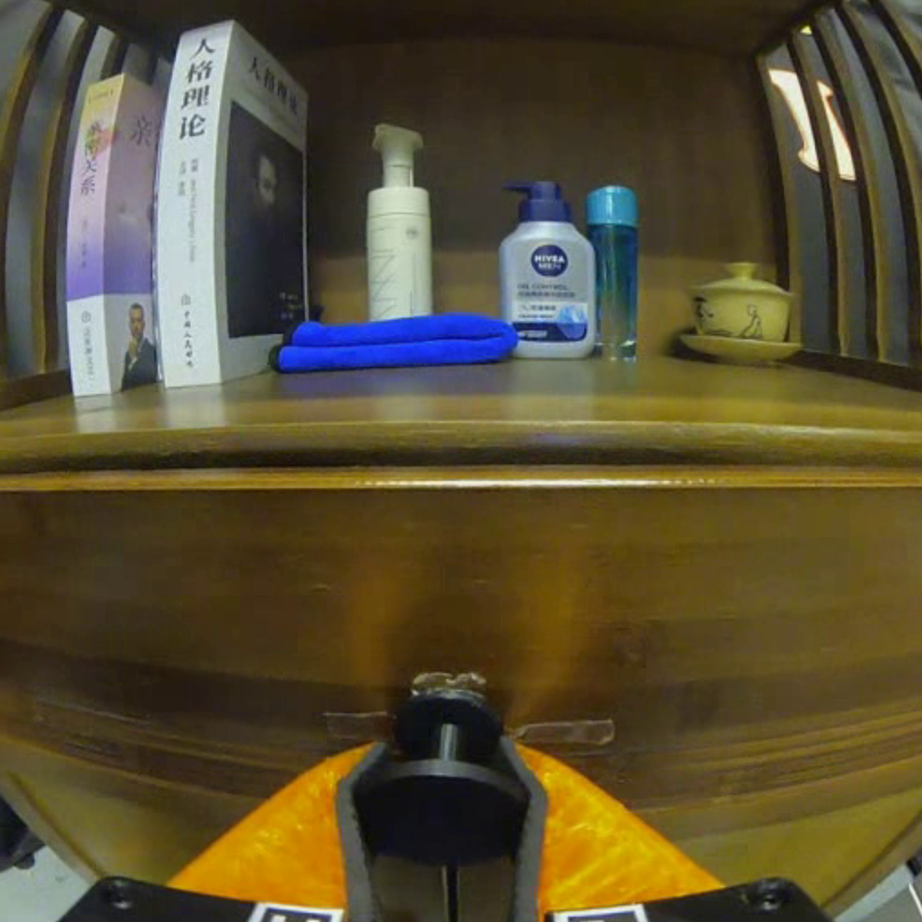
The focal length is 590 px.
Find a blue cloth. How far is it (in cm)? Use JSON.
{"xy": [414, 342], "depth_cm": 30.8}
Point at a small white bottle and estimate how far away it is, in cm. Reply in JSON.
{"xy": [543, 251], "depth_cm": 32.8}
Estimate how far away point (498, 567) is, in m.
0.13
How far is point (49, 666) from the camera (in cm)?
16.0
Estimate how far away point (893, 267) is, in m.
0.26
